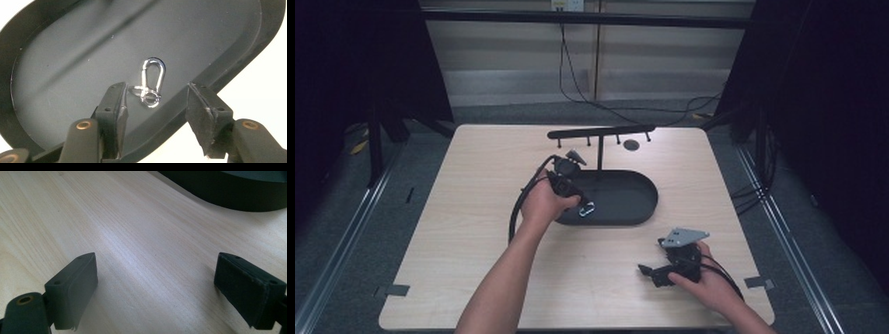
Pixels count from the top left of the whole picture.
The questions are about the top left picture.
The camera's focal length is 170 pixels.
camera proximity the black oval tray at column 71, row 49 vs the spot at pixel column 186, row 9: black oval tray at column 71, row 49
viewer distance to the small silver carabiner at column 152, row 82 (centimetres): 17
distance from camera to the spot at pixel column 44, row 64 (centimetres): 16
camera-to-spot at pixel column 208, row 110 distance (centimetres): 8
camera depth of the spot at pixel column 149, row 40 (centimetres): 18
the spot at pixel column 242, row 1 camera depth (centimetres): 20
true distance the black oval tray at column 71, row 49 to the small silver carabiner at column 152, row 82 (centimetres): 8
